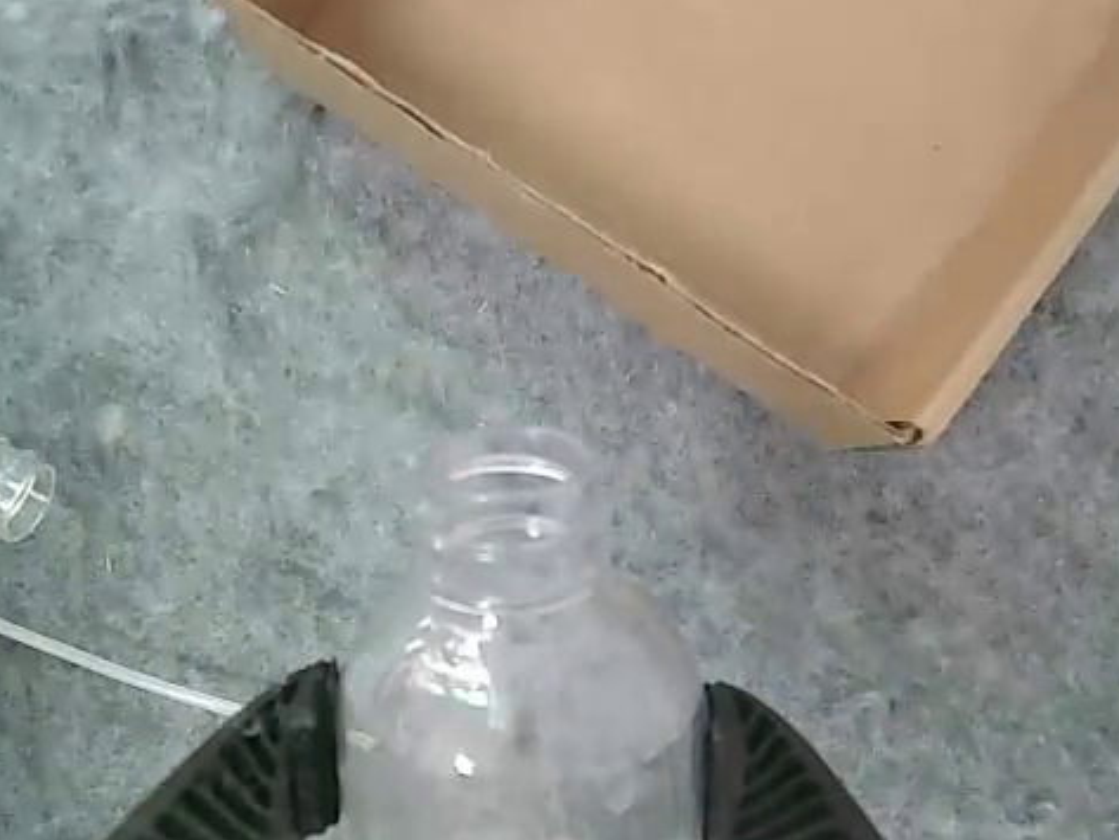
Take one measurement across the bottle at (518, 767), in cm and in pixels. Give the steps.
True size ≈ 4.3 cm
Opposite edges: (344, 767), (696, 767)
Apparent size = 696 - 344 = 352 px
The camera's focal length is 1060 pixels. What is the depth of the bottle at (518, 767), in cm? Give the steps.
Distance from the camera = focal length · true size / apparent size = 1060 · 4.3 / 352 = 12.9 cm
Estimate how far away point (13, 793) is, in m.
0.239
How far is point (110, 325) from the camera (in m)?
0.237
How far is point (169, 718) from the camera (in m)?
0.238
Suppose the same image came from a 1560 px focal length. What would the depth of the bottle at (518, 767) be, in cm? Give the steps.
Distance from the camera = focal length · true size / apparent size = 1560 · 4.3 / 352 = 19.1 cm
